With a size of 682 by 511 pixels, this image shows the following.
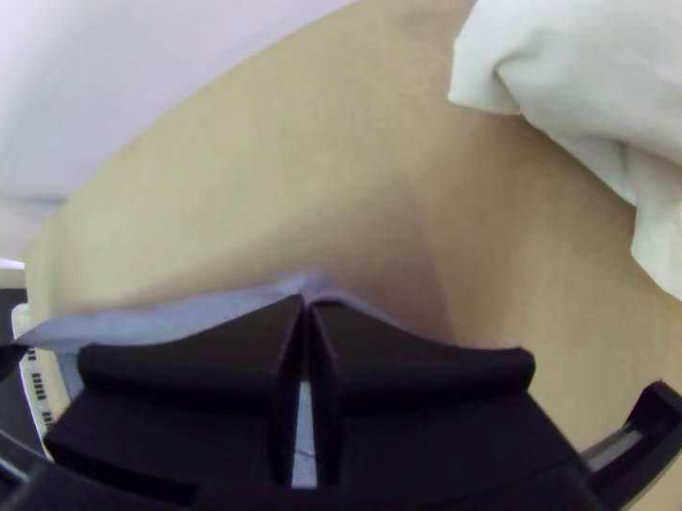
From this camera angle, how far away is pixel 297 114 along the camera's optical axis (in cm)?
20.0

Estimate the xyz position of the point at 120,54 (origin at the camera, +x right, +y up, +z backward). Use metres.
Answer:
(-0.231, 0.209, -0.235)

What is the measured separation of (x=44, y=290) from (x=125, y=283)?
35.6 centimetres

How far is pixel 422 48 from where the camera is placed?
0.543ft

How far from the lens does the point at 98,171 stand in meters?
0.311

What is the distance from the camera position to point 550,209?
0.476 feet

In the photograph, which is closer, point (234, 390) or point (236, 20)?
point (234, 390)

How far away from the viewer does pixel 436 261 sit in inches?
6.72

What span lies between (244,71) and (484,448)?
266 mm

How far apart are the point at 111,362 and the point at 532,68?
5.13 inches

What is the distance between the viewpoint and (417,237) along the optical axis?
0.174 m

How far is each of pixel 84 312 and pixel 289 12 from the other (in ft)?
1.420

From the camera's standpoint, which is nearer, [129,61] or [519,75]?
[519,75]

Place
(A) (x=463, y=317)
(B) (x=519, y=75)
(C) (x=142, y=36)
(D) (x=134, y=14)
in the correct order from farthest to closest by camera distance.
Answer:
(C) (x=142, y=36) → (D) (x=134, y=14) → (A) (x=463, y=317) → (B) (x=519, y=75)

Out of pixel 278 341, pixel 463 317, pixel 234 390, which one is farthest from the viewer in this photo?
pixel 463 317

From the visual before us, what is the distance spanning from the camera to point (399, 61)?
0.172 m

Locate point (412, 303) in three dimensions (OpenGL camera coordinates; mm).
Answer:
(40, -27, -176)

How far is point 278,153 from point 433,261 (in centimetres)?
12.1

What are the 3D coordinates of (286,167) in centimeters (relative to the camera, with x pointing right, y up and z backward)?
(-3.5, 5.7, -20.4)

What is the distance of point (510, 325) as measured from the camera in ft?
0.510

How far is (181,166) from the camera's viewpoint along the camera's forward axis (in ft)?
0.802

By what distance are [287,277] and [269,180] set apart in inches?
2.60
